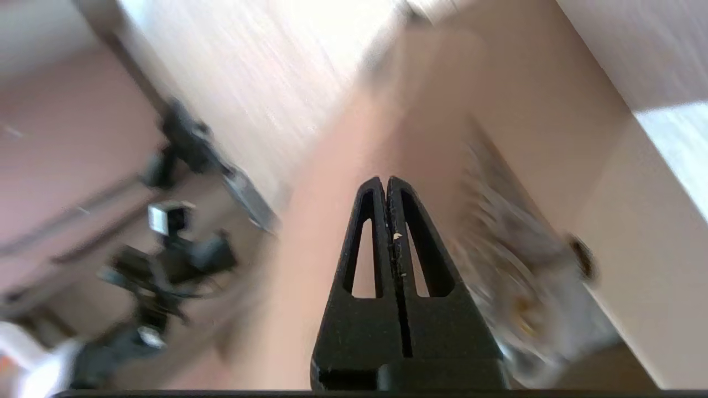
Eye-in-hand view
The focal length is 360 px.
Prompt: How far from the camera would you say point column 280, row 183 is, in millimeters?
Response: 854mm

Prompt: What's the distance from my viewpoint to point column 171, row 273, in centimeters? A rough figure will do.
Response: 50cm

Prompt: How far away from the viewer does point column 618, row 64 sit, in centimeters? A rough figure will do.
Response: 23cm

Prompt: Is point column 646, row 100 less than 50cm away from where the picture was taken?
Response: Yes

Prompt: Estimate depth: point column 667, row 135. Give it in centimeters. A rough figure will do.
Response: 23cm

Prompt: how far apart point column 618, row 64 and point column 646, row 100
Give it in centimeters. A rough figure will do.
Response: 3cm

